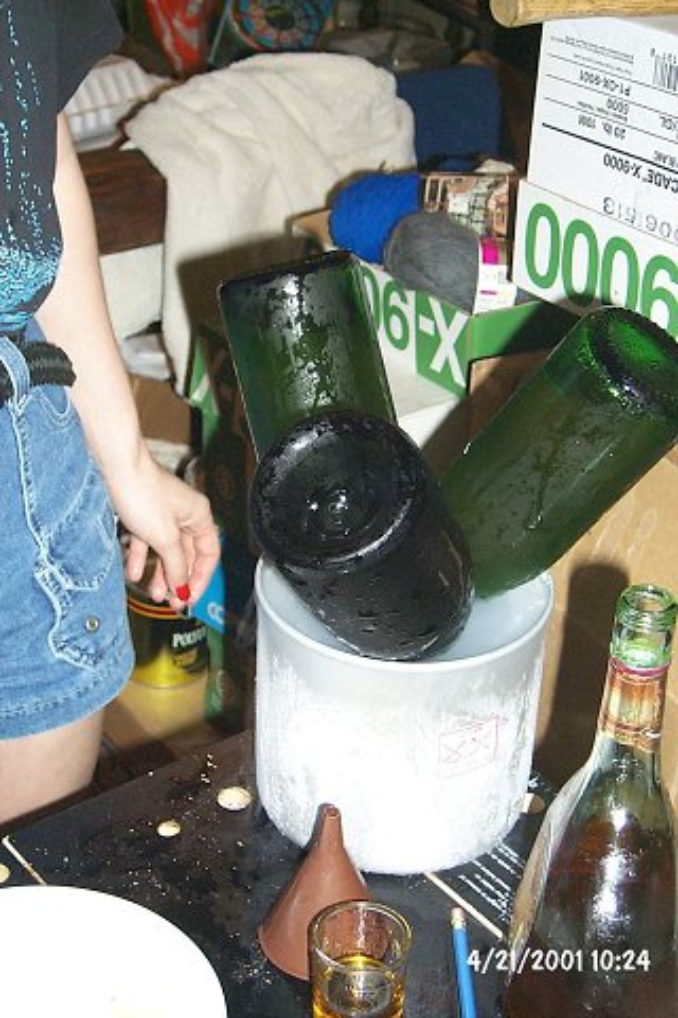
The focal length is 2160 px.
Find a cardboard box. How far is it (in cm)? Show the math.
Position in the image: (439, 329)
Edge pixels: (293, 227), (551, 344)
Size in the image = sqrt((551 - 293)^2 + (344 - 227)^2) = 283 px
Physical size ≈ 24.2 cm
Distance from the camera = focal length * physical size / size in the image = 2160 * 24.2 / 283 = 184.7 cm
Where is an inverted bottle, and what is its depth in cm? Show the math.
Position in the image: (363, 535)
Edge pixels: (293, 429), (437, 645)
Size in the image = sqrt((437 - 293)^2 + (645 - 429)^2) = 260 px
Physical size ≈ 15.6 cm
Distance from the camera = focal length * physical size / size in the image = 2160 * 15.6 / 260 = 129.6 cm
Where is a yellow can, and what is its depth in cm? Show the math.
Position in the image: (166, 643)
Edge pixels: (128, 588), (191, 681)
Size in the image = sqrt((191 - 128)^2 + (681 - 588)^2) = 112 px
Physical size ≈ 12.5 cm
Distance from the camera = focal length * physical size / size in the image = 2160 * 12.5 / 112 = 241.1 cm
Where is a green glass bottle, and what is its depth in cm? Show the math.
Position in the image: (304, 344)
Edge pixels: (295, 261), (312, 414)
Size in the image = sqrt((312 - 295)^2 + (414 - 261)^2) = 154 px
Physical size ≈ 10.1 cm
Distance from the camera = focal length * physical size / size in the image = 2160 * 10.1 / 154 = 141.7 cm
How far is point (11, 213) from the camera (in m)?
1.477
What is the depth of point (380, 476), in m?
1.294
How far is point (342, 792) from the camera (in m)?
1.400
